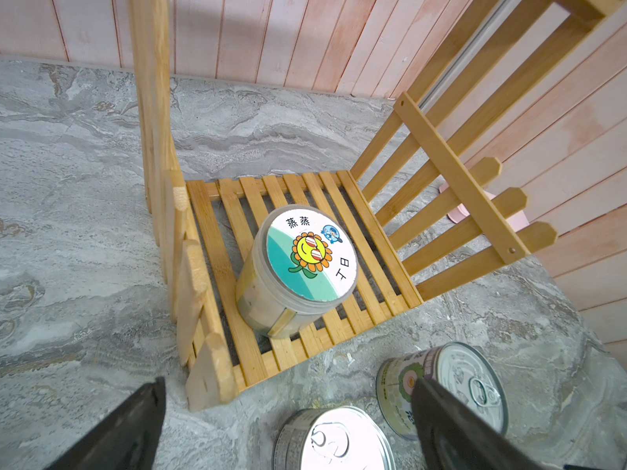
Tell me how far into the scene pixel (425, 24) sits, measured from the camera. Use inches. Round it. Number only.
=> 23
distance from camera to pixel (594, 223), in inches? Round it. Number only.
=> 22
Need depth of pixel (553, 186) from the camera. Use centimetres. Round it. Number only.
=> 59
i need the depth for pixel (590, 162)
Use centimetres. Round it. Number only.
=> 54
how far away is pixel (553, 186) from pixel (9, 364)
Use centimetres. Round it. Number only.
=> 83
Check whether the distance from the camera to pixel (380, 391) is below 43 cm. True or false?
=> true
